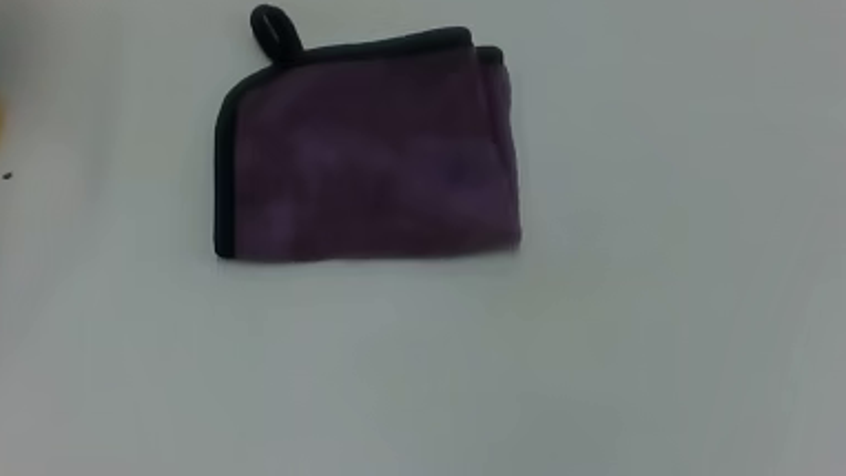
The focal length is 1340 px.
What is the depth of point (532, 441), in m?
0.514
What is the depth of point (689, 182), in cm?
58.0
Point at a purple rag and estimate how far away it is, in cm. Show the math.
Location: (368, 151)
Endpoints: (218, 133), (510, 133)
Size in the image = 510 - 218 = 292 px
Real size ≈ 12.6 cm
Depth = focal length × real size / size in the image = 1340 × 12.6 / 292 = 57.8 cm
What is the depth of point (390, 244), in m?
0.559
